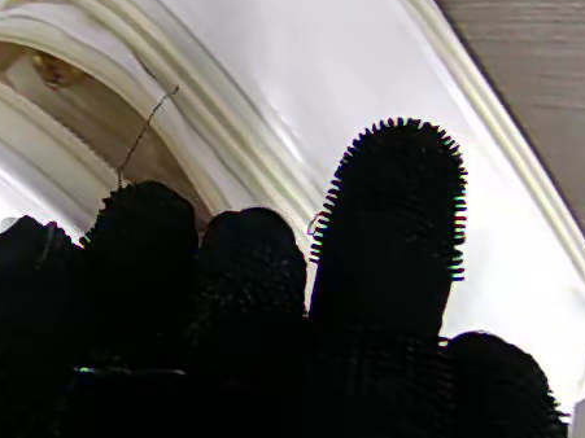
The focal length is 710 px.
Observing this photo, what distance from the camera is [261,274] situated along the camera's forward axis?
4.73 inches

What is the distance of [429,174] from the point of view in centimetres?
12.2

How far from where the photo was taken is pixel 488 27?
207mm

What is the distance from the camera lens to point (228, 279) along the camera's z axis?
0.390 feet
